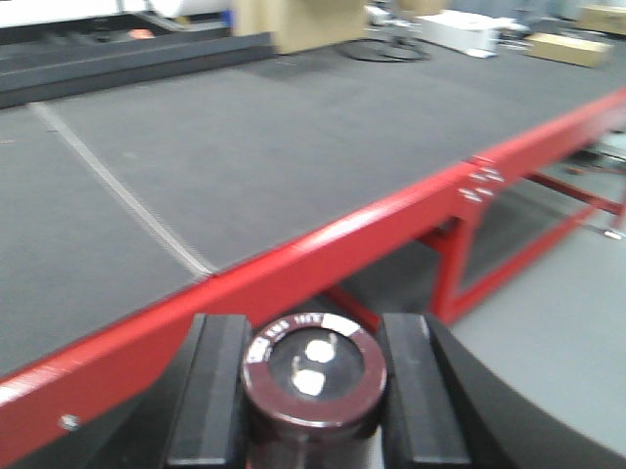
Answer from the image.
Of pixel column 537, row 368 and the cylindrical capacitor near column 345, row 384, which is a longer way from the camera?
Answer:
pixel column 537, row 368
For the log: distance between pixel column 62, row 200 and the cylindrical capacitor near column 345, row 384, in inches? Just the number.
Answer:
32.7
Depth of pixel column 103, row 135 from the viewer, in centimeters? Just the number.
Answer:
104.3
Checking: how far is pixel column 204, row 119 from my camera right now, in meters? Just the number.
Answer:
1.119
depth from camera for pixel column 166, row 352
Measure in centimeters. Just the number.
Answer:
60.0
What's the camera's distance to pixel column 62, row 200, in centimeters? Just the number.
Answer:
80.8
